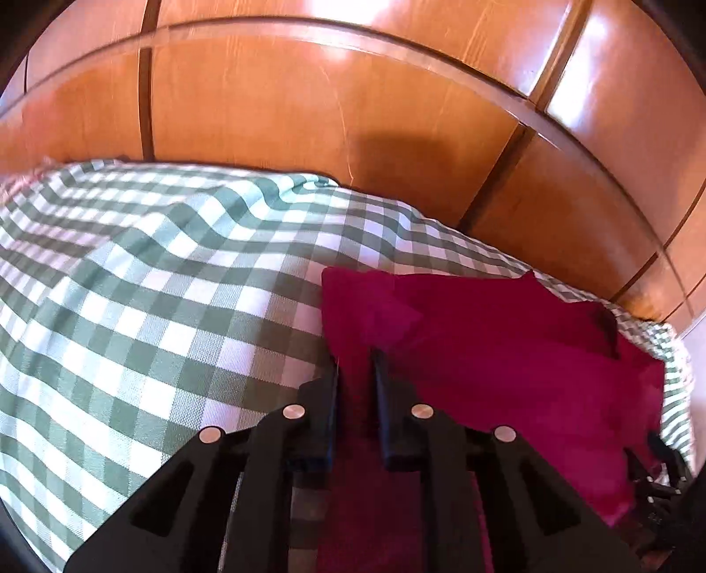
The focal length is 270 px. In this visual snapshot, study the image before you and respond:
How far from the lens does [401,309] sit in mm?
140

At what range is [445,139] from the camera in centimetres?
21.5

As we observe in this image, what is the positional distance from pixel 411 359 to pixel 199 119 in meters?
0.292

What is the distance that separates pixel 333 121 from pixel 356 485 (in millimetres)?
265

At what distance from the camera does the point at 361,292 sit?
137 millimetres

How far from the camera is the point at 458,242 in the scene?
9.28 inches

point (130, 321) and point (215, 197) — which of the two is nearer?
point (130, 321)

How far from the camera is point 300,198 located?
0.673 ft

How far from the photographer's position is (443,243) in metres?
0.223

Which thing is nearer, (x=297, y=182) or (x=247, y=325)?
(x=247, y=325)

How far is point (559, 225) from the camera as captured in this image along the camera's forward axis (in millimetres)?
260

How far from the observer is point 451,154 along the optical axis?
0.740 feet

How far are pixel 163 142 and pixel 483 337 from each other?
36.0 centimetres

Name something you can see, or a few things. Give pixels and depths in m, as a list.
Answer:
- wooden panelled wall (309,110): 0.204 m
- green-checked cloth (155,309): 0.107 m

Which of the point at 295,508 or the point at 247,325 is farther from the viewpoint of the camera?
the point at 247,325

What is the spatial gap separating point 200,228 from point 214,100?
0.162 meters

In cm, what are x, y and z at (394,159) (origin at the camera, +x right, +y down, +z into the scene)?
(4.0, -13.0, 23.8)

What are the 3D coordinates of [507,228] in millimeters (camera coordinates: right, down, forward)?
(184, -77, 279)
